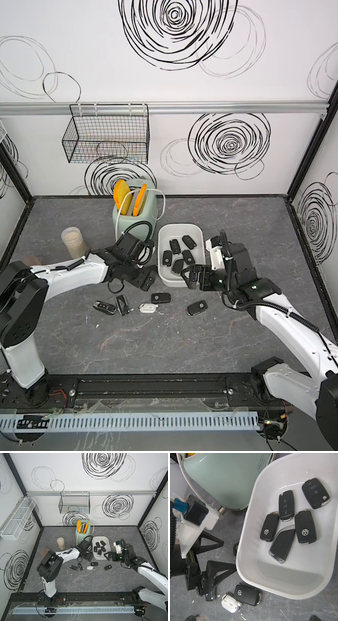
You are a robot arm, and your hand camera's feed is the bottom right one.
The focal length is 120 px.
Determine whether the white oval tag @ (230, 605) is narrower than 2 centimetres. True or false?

false

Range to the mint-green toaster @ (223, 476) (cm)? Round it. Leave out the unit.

25

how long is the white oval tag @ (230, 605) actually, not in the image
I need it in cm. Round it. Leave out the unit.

5

